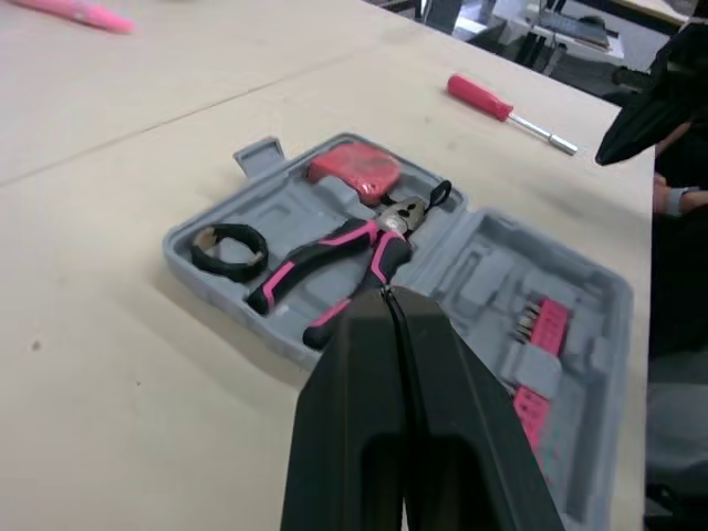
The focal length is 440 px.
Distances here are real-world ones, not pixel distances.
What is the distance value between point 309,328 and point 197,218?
0.315 feet

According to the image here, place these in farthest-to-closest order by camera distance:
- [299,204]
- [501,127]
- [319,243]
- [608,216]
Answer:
[501,127] → [608,216] → [299,204] → [319,243]

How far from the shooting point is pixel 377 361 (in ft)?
0.219

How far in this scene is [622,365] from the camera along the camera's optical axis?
24.8 cm

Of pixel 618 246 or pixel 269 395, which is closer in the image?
pixel 269 395

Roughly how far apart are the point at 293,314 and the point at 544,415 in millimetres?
136

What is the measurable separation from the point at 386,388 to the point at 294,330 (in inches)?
6.42

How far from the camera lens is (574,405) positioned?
0.754 ft

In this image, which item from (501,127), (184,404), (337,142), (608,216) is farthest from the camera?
(501,127)

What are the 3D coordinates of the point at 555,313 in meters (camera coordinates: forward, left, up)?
(0.265, -0.125, -0.028)

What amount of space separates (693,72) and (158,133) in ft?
1.313

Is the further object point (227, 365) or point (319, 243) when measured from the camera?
point (319, 243)

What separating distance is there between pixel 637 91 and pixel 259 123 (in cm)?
31.2

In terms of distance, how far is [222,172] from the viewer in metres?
0.325

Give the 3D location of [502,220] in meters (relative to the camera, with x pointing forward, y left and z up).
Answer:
(0.326, -0.113, 0.036)

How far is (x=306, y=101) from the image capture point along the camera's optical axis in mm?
438

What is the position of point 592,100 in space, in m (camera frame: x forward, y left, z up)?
(0.669, -0.375, 0.265)

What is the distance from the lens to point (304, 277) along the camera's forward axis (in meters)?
0.249

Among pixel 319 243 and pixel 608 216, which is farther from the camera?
pixel 608 216

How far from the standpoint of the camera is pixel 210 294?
224 millimetres

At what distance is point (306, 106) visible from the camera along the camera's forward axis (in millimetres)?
430

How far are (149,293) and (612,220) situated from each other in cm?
40.3

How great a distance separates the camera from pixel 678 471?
1.086 ft
